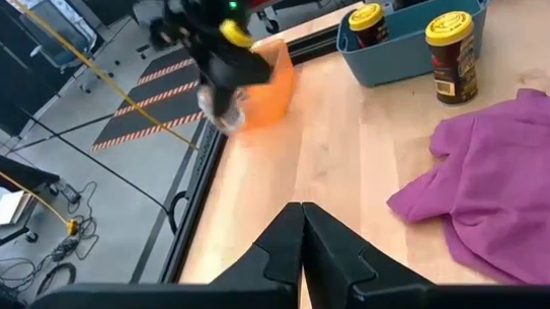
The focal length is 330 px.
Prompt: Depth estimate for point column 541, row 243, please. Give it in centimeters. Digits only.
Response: 27.6

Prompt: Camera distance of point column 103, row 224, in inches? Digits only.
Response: 86.6

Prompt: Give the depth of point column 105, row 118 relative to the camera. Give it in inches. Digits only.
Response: 140.0

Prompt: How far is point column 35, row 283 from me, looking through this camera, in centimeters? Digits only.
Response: 209.8

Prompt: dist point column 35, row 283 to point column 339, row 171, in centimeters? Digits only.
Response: 248.0

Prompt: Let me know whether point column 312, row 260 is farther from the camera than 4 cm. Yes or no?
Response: Yes

